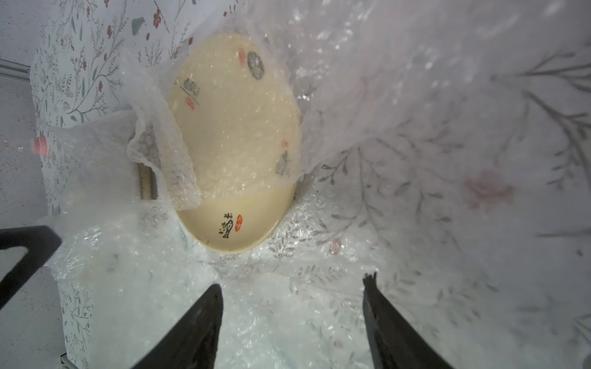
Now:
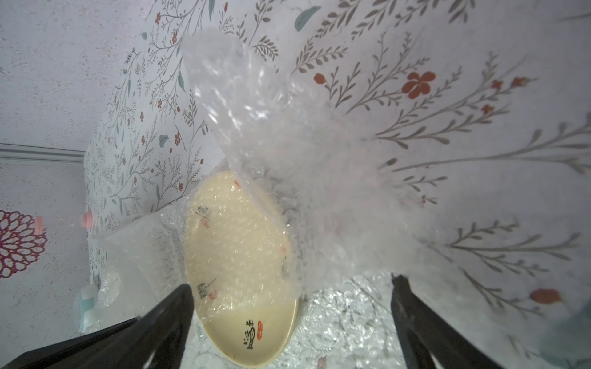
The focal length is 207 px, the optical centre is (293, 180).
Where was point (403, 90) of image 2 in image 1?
out of view
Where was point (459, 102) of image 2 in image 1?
out of view
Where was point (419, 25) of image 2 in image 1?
out of view
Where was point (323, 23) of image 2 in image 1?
out of view
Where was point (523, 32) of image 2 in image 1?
out of view
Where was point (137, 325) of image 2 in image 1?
on the gripper
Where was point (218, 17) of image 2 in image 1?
out of view
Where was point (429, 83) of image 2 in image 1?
out of view
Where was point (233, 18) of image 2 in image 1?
out of view
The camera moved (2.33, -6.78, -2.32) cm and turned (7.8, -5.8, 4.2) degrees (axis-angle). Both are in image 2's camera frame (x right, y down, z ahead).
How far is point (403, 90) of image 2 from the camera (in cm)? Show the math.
Match in image 1: out of view, so can't triangulate
Depth by eye: about 11.7 cm
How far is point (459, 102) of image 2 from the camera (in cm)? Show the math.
Match in image 1: out of view, so can't triangulate
Depth by eye: about 10.2 cm
